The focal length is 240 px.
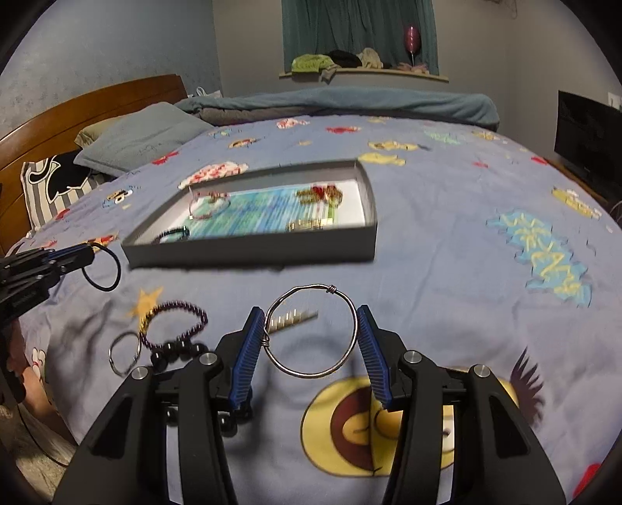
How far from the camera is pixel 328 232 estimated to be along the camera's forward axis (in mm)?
187

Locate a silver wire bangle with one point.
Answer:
(311,330)

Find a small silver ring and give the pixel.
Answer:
(124,352)

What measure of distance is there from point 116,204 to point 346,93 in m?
1.107

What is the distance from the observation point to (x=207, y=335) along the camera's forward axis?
0.536 ft

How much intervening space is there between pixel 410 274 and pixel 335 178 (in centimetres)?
21.4

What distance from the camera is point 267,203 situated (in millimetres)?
324

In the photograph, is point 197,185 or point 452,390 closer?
point 452,390

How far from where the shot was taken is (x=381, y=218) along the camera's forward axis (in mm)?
255

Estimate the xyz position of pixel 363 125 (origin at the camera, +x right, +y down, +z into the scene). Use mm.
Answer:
(204, -476, 778)

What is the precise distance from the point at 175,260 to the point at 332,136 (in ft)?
1.990

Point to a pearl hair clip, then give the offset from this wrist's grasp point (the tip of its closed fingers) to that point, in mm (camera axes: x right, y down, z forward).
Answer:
(292, 321), offset (-12, 8, 26)

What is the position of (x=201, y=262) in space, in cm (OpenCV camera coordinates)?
(-10.6, 0.9, 22.3)

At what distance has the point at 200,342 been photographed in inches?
6.29

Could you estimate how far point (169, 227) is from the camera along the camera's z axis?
1.056 ft

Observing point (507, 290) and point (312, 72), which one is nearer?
point (507, 290)

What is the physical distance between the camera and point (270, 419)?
11.6cm

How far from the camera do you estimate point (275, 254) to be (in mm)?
206

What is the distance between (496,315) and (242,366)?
0.165 metres

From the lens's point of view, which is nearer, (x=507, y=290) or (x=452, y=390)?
(x=452, y=390)
